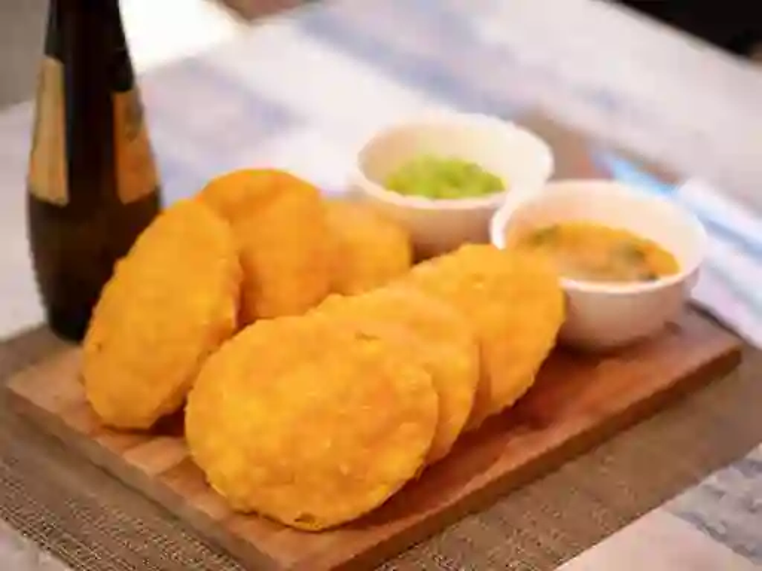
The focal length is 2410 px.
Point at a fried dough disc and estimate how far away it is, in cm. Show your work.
Pixel: (308, 420)
Edges: (186, 423), (436, 420)
Size in the image = √((436 - 186)² + (423 - 420)²) = 250 px
Actual size ≈ 10.5 cm
Distance = focal length · actual size / size in the image = 2410 · 10.5 / 250 = 101.2 cm
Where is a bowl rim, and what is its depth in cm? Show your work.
Pixel: (624, 192)
Edges: (500, 205), (704, 256)
Size in the image = √((704 - 500)² + (256 - 205)²) = 210 px
Actual size ≈ 10.0 cm
Distance = focal length · actual size / size in the image = 2410 · 10.0 / 210 = 114.8 cm
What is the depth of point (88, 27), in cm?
109.6
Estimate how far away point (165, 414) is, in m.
1.06
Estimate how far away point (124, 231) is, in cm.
113.9
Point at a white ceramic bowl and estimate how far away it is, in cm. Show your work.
Pixel: (602, 299)
Edges: (539, 194), (677, 314)
Size in the image = √((677 - 539)² + (314 - 194)²) = 183 px
Actual size ≈ 8.7 cm
Distance = focal length · actual size / size in the image = 2410 · 8.7 / 183 = 114.6 cm
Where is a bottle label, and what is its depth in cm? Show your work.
Pixel: (49, 137)
Edges: (48, 201), (51, 58)
Size in the image = √((51 - 48)² + (201 - 58)²) = 143 px
Actual size ≈ 6.6 cm
Distance = focal length · actual size / size in the image = 2410 · 6.6 / 143 = 111.2 cm
